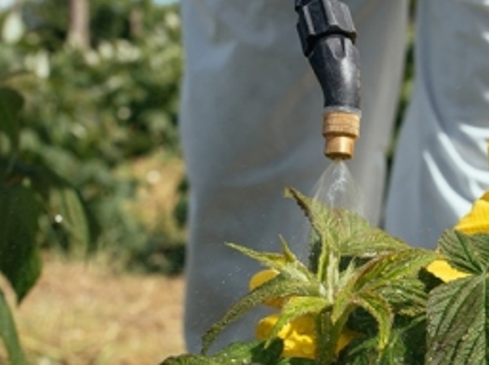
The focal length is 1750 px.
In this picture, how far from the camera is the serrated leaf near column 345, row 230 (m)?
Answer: 1.07 metres
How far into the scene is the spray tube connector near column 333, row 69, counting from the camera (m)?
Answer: 1.10 metres
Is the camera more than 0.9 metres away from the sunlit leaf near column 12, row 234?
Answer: yes
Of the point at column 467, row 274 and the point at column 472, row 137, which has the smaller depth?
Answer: the point at column 467, row 274
